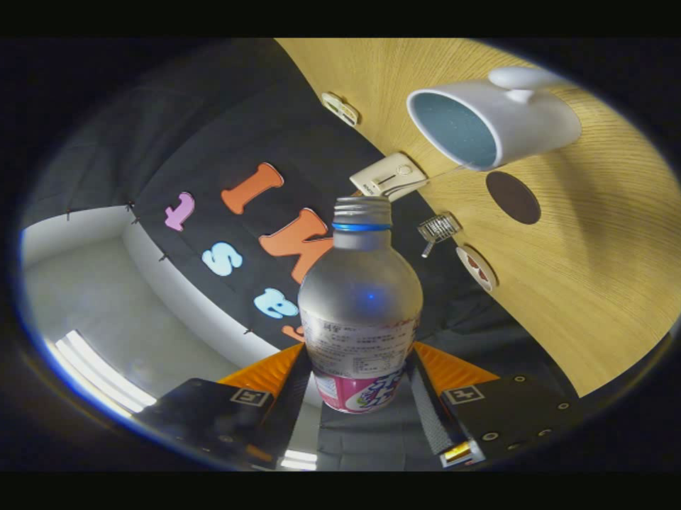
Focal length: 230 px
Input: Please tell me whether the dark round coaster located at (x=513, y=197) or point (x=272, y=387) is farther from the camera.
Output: The dark round coaster located at (x=513, y=197).
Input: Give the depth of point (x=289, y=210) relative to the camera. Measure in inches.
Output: 32 inches.
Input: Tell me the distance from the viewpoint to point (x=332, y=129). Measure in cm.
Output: 68 centimeters.
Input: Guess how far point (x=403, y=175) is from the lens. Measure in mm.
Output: 490 millimeters.
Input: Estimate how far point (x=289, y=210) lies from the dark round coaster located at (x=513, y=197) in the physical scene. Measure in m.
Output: 0.73 meters.
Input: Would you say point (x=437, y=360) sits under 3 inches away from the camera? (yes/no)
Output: No.
